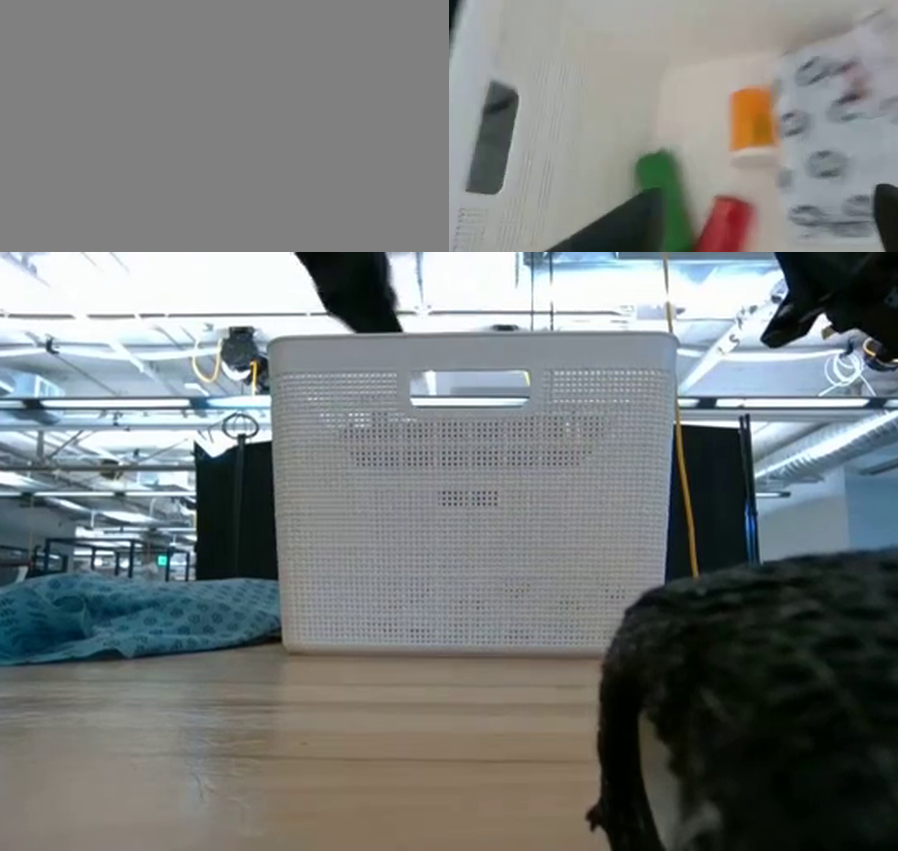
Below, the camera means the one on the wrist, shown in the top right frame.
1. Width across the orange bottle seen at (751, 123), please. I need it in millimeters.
about 38 millimeters
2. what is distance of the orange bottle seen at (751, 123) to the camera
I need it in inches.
about 13.2 inches
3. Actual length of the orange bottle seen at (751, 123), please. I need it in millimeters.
about 68 millimeters
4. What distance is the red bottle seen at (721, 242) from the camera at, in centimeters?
about 33.0 centimeters
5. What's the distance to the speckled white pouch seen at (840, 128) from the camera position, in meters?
about 0.295 meters
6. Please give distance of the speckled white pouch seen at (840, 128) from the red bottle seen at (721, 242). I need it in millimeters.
about 139 millimeters
